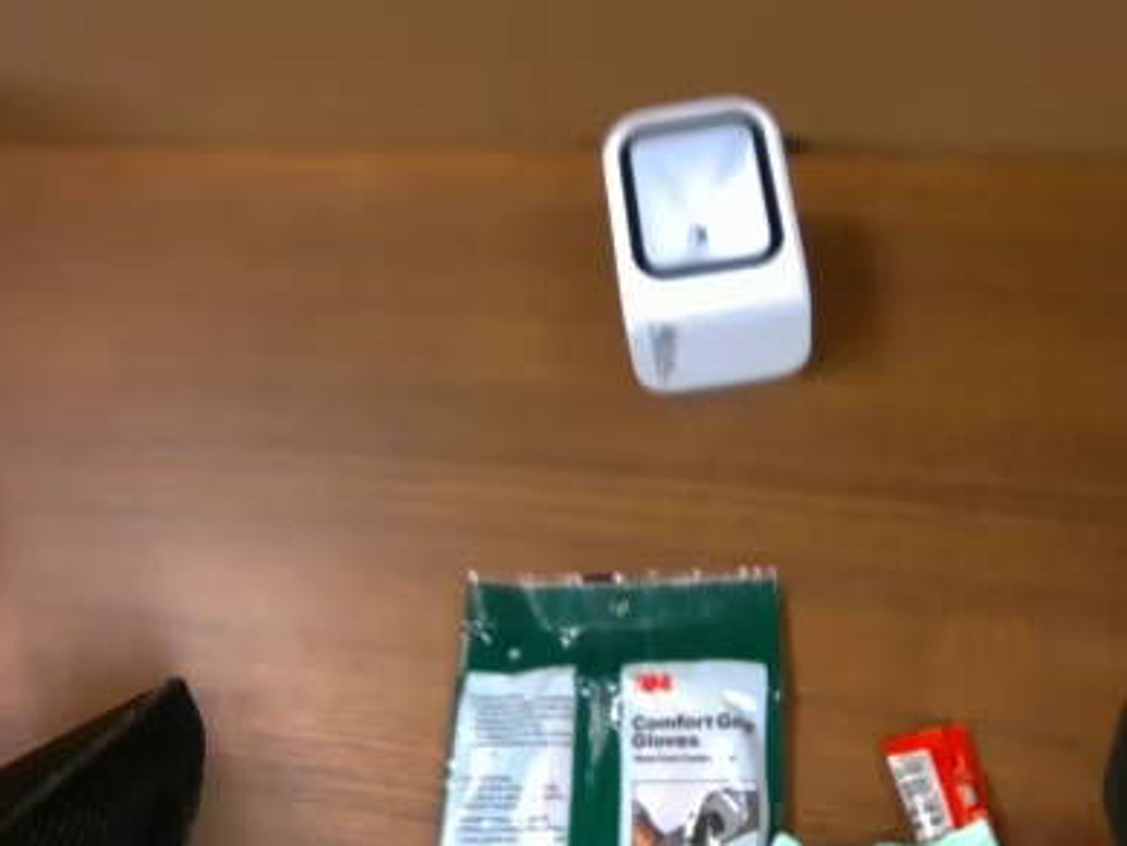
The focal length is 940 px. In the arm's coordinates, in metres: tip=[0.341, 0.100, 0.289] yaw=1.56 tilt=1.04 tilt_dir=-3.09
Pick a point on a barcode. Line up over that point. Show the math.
Barcode: pixel (916, 783)
Going straight down, the gripper lands: below the picture
Gap right in the picture ≈ 0.073 m
Gap up in the picture ≈ 0.060 m
Picture right, in the arm's axes = (cos(yaw), sin(yaw)) = (cos(1.56), sin(1.56)) = (0.011, 1.000)
Picture up, in the arm's axes = (-sin(yaw), cos(yaw)) = (-1.000, 0.011)
Move = gap right × picture right + gap up × picture up = 0.073 × (0.011, 1.000) + 0.060 × (-1.000, 0.011) = (-0.059, 0.074) m
New position = tip + move = (0.341, 0.100) + (-0.059, 0.074) = (0.282, 0.174) m
Length of the move = √((-0.059)² + 0.074²) = 0.095 m
Lined up already (within 0.02 m)? 0.095 ≥ 0.02, so no
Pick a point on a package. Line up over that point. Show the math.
Package: pixel (615, 775)
Going straight down, the gripper lands: below the picture
Gap right in the picture ≈ -0.045 m
Gap up in the picture ≈ 0.066 m
Picture right, in the arm's axes = (cos(yaw), sin(yaw)) = (cos(1.56), sin(1.56)) = (0.011, 1.000)
Picture up, in the arm's axes = (-sin(yaw), cos(yaw)) = (-1.000, 0.011)
Move = gap right × picture right + gap up × picture up = -0.045 × (0.011, 1.000) + 0.066 × (-1.000, 0.011) = (-0.066, -0.044) m
New position = tip + move = (0.341, 0.100) + (-0.066, -0.044) = (0.275, 0.056) m
Length of the move = √((-0.066)² + (-0.044)²) = 0.079 m
Lined up already (within 0.02 m)? 0.079 ≥ 0.02, so no
